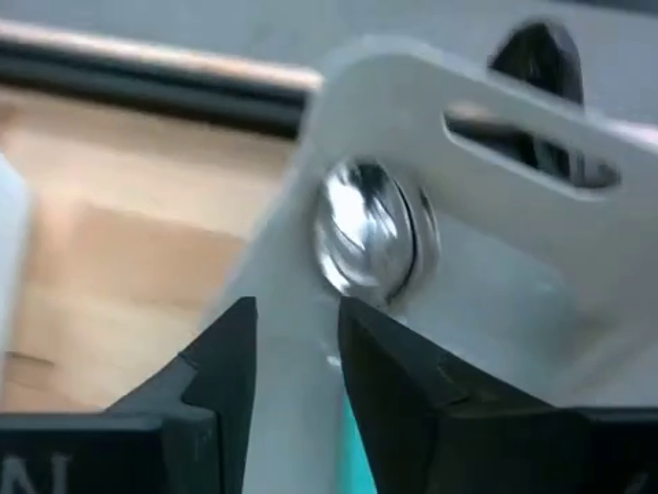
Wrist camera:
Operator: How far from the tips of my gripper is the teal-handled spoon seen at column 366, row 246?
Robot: 77 mm
